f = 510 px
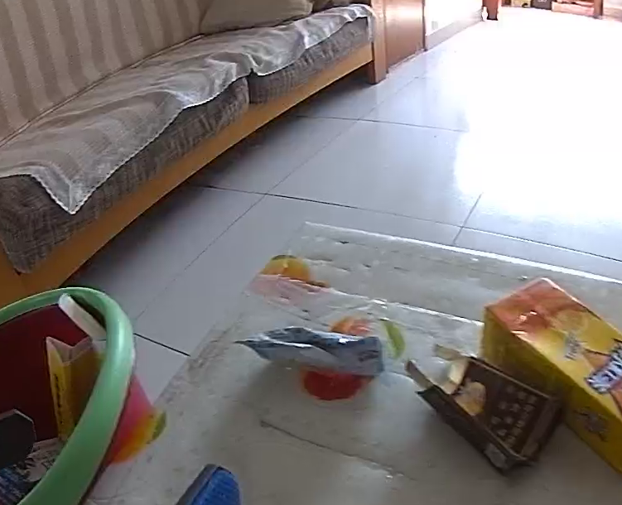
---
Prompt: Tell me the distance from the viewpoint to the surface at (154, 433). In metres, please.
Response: 0.306 metres

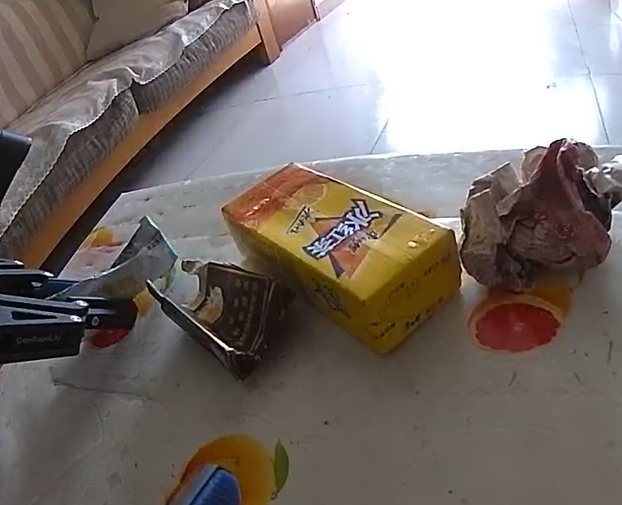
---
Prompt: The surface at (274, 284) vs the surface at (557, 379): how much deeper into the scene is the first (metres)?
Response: 0.057 metres

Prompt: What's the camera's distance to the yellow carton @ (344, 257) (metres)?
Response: 0.223 metres

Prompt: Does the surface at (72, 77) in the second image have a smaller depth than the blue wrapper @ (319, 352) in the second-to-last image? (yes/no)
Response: no

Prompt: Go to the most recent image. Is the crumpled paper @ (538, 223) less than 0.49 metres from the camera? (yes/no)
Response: yes

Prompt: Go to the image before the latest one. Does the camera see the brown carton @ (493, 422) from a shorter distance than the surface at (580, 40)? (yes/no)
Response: yes

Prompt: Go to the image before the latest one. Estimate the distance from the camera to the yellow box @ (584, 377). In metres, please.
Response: 0.236 metres

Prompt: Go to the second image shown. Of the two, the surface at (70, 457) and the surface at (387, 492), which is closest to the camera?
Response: the surface at (387, 492)

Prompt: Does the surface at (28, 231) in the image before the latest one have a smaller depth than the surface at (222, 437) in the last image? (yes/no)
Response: no

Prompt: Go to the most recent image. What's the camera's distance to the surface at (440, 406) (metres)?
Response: 0.191 metres

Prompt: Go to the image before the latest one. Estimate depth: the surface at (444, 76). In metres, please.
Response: 2.249 metres

